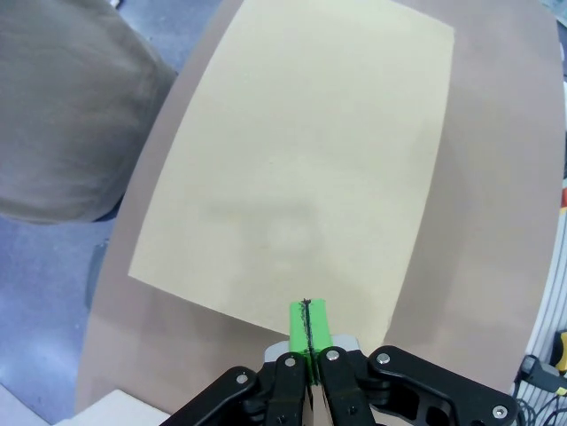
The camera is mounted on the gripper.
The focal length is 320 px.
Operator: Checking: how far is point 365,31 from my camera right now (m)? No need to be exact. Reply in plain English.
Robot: Point 365,31 is at a depth of 0.26 metres.
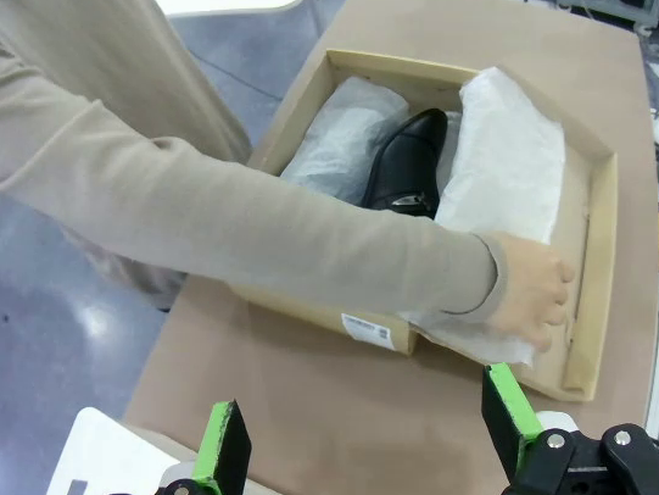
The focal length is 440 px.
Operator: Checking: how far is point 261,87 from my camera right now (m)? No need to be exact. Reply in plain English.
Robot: Point 261,87 is at a depth of 1.93 metres.
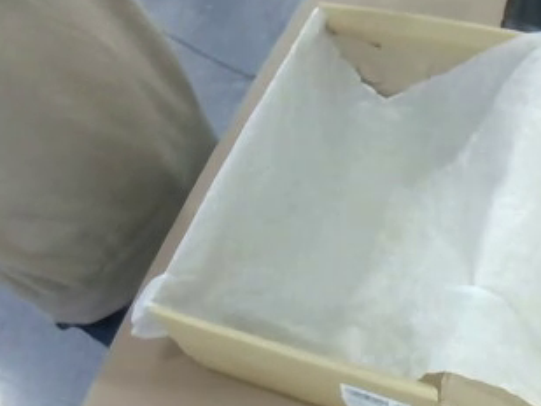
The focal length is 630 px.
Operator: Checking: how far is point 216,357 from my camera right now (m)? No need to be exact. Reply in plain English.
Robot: Point 216,357 is at a depth of 0.47 metres.
